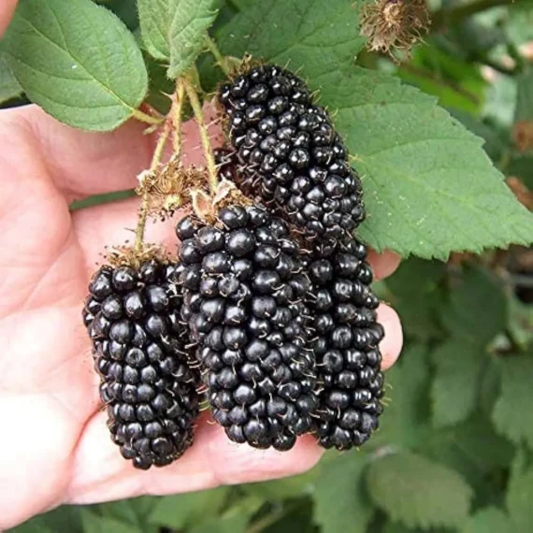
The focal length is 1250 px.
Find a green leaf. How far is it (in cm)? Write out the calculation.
Position in the image: (422, 171)
Opposite edges: (332, 78), (493, 246)
Size in pixels = sqrt((493 - 332)^2 + (246 - 78)^2) = 233 px
Physical size: about 6.0 cm
Distance = focal length * physical size / size in pixels = 1250 * 6.0 / 233 = 32.2 cm
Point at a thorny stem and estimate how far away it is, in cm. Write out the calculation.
Position in the image: (145, 194)
Opposite edges: (136, 251), (166, 122)
Size in pixels = sqrt((166 - 136)^2 + (251 - 122)^2) = 132 px
Physical size: about 3.2 cm
Distance = focal length * physical size / size in pixels = 1250 * 3.2 / 132 = 30.3 cm
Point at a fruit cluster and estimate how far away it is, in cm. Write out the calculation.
Position in the image: (250, 295)
Opposite edges: (165, 464), (311, 96)
Size in pixels = sqrt((311 - 165)^2 + (464 - 96)^2) = 396 px
Physical size: about 9.3 cm
Distance = focal length * physical size / size in pixels = 1250 * 9.3 / 396 = 29.4 cm
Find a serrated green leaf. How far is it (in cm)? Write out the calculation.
Position in the image: (418, 491)
Opposite edges: (367, 472), (468, 509)
Size in pixels = sqrt((468 - 367)^2 + (509 - 472)^2) = 108 px
Physical size: about 3.5 cm
Distance = focal length * physical size / size in pixels = 1250 * 3.5 / 108 = 40.5 cm
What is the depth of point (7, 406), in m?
0.34
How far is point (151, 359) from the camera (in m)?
0.29
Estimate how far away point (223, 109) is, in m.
0.30
